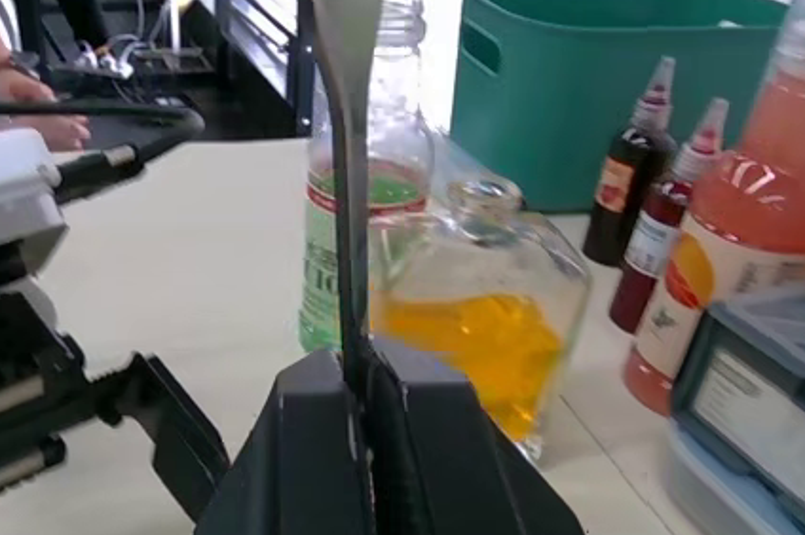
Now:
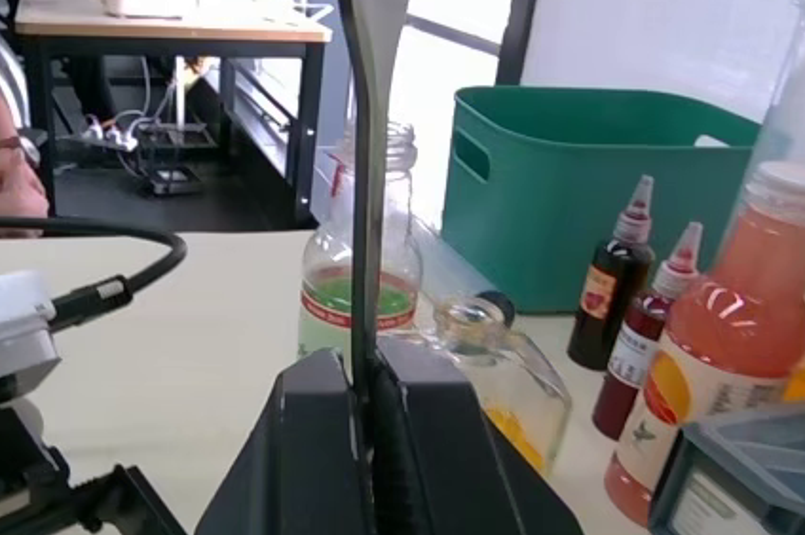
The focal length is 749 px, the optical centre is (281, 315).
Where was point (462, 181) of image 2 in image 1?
[471, 76]
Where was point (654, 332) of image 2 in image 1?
[674, 219]
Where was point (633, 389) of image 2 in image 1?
[651, 279]
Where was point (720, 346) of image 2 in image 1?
[747, 223]
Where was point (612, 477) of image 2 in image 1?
[630, 367]
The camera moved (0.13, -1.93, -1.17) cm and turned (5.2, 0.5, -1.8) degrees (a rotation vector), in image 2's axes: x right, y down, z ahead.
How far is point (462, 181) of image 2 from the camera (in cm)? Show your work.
Same point in image 1: (471, 76)
Lens distortion: small
Corrected for the turn = (471, 76) rotated by (-5.2, -0.5, 1.8) degrees = (466, 155)
Disparity in y = 155 - 181 = -26 px
Pixels from centre = 155 - 315 = -160 px
Depth = (focal length × move down - pixels from centre × move ahead) / disparity = (749 × (-1.93) - (-160) × (-1.17)) / (-26) = (-1445.57 - 187.2) / (-26) = -1632.77 / (-26) = 62.8 cm
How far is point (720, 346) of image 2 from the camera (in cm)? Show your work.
Same point in image 1: (747, 223)
Lens distortion: small
Corrected for the turn = (747, 223) rotated by (-5.2, -0.5, 1.8) degrees = (737, 306)
Disparity in y = 306 - 346 = -40 px
Pixels from centre = 306 - 315 = -9 px
Depth = (focal length × move down - pixels from centre × move ahead) / disparity = (749 × (-1.93) - (-9) × (-1.17)) / (-40) = (-1445.57 - 10.53) / (-40) = -1456.1 / (-40) = 36.4 cm
